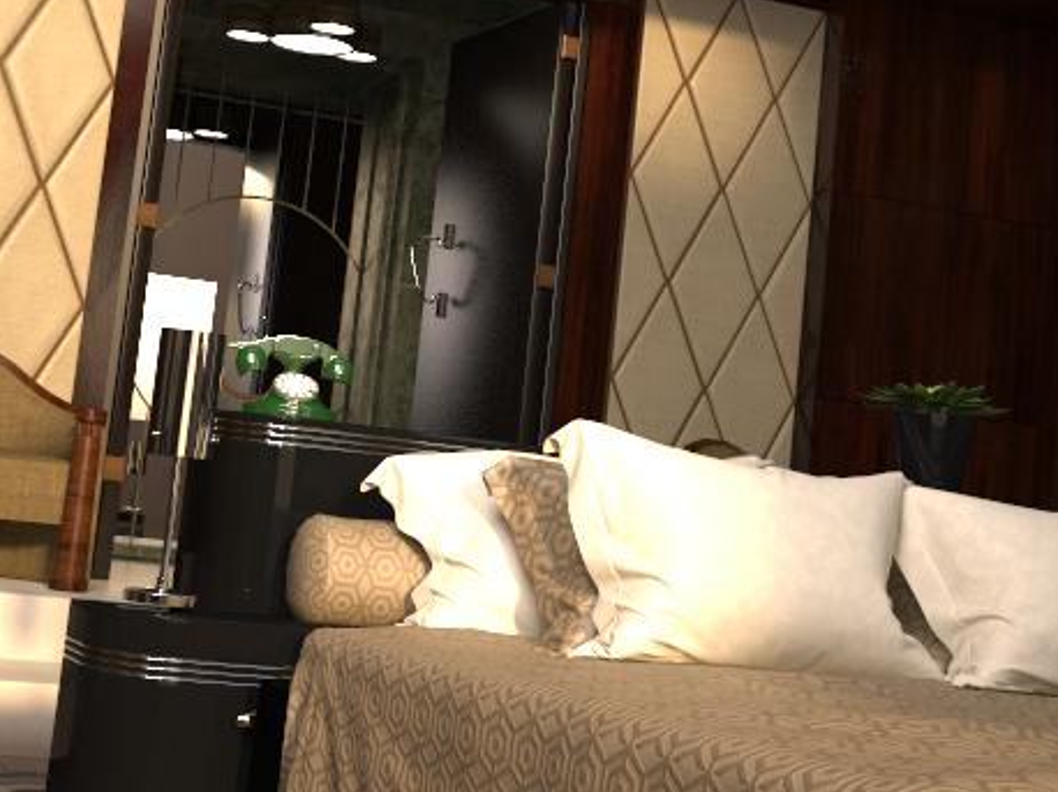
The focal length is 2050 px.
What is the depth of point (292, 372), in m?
3.183
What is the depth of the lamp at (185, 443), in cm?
291.9
